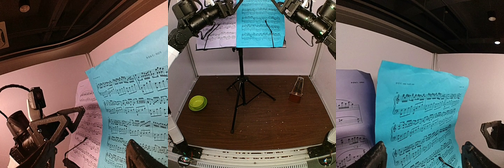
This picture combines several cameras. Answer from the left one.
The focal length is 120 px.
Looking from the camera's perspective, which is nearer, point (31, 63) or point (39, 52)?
point (39, 52)

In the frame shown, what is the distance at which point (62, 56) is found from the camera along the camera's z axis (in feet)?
10.856

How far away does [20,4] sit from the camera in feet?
3.916

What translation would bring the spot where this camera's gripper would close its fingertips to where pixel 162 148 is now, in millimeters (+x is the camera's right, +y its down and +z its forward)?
(107, 39, 34)

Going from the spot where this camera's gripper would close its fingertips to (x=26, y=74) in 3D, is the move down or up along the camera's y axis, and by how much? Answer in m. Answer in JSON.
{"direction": "up", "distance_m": 0.111}

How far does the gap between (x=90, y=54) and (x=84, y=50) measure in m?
2.628

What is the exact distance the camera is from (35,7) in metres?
2.029

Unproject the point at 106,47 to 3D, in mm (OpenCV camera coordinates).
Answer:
(149, -236, 741)

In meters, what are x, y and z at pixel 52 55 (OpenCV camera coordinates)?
(-0.888, -0.804, 3.181)

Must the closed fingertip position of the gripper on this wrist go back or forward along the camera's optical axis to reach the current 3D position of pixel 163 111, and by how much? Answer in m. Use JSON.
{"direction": "forward", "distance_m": 0.053}

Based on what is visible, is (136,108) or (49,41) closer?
(136,108)

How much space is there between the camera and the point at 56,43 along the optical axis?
2.889m

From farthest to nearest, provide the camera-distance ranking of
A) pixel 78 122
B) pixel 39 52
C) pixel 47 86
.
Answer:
pixel 39 52, pixel 47 86, pixel 78 122

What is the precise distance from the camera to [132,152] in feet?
0.249

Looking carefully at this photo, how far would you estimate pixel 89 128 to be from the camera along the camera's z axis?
32.6 cm

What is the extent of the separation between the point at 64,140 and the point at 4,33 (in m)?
1.994

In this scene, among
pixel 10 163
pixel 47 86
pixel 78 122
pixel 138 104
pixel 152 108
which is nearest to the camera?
pixel 152 108

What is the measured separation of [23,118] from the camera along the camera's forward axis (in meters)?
0.291

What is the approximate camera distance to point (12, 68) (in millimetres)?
2719

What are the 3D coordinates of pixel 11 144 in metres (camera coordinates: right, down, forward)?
(-0.451, 0.371, 0.570)

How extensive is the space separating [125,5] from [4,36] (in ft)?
8.234

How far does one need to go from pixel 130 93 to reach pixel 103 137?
12.5cm

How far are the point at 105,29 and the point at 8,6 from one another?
7.827ft

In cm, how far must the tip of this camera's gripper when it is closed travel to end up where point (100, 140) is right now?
19.5

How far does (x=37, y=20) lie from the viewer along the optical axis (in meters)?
2.491

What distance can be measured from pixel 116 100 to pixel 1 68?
3135 millimetres

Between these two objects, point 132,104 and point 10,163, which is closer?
point 132,104
